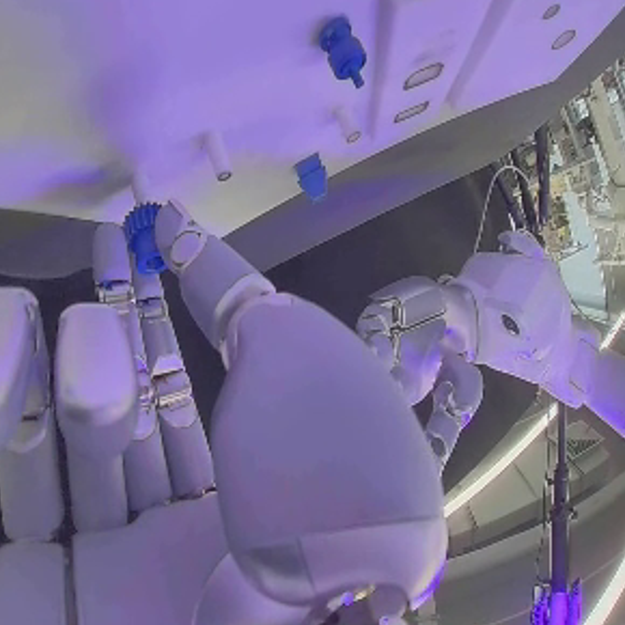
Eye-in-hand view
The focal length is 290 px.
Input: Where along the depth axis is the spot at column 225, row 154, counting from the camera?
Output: 126mm
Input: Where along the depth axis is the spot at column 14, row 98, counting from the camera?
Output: 44mm
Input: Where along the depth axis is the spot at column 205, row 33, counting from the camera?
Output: 72mm
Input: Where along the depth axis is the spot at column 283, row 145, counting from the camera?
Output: 173mm
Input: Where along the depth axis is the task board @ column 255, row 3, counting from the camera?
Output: 72mm
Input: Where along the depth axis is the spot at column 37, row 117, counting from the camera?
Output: 56mm
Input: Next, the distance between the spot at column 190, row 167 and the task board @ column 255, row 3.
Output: 88mm
